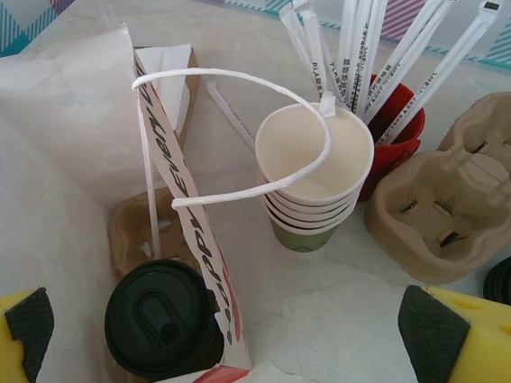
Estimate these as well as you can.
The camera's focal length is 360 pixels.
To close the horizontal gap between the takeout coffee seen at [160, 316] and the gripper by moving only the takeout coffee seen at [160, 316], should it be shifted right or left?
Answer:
Right.
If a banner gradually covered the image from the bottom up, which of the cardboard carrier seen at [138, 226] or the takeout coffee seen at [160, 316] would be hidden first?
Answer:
The takeout coffee.
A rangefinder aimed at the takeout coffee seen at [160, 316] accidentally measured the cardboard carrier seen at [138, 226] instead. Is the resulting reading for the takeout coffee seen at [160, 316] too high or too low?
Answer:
Too high.
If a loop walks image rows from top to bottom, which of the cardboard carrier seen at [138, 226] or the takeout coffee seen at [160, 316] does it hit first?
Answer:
The cardboard carrier.
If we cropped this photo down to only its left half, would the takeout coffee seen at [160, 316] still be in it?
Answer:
Yes.
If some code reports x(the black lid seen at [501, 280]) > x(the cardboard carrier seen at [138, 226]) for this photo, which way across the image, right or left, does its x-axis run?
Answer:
Right.
